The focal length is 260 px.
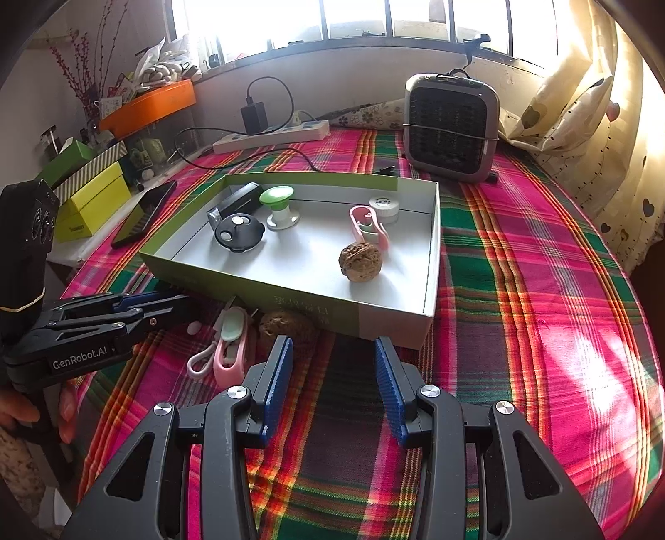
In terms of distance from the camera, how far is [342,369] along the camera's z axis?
0.139m

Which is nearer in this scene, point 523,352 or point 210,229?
point 523,352

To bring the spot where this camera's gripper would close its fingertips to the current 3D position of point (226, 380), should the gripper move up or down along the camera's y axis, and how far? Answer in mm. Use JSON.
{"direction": "down", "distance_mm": 19}

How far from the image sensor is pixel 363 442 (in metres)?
0.109

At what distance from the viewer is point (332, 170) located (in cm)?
32.1

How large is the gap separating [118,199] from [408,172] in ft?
1.867

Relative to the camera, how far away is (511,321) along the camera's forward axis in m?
0.142

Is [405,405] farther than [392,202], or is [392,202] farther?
[392,202]

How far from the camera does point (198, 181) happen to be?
0.375 m

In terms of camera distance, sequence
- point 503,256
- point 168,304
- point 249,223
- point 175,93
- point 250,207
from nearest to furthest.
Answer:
1. point 168,304
2. point 503,256
3. point 249,223
4. point 250,207
5. point 175,93

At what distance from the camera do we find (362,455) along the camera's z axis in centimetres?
10.4

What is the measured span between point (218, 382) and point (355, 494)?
0.093 m

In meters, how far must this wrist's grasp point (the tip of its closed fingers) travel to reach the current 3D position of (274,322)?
0.034

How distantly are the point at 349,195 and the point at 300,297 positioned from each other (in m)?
0.145

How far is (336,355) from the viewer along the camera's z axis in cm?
14.5

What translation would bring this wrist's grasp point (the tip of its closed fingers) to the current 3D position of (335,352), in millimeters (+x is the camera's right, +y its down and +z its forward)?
(2, 7, 18)

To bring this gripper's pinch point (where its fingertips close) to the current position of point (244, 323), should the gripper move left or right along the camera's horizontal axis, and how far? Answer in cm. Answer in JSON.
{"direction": "left", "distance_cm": 5.2}

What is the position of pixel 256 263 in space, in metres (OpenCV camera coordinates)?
(-0.061, -0.012, 0.205)

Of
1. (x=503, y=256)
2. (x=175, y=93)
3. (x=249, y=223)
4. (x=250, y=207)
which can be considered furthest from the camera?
(x=175, y=93)

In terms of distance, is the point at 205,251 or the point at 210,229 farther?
the point at 210,229

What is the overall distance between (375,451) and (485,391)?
0.229 feet

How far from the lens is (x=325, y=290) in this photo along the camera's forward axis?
0.582 feet

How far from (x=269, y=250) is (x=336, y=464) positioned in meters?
0.171

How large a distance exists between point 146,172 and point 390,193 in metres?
0.599

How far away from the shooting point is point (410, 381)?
0.274 feet

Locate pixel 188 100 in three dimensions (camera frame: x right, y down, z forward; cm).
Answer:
(-36.0, -45.0, 45.4)

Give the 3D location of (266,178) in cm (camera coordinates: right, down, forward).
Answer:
(-7.0, -11.0, 25.9)
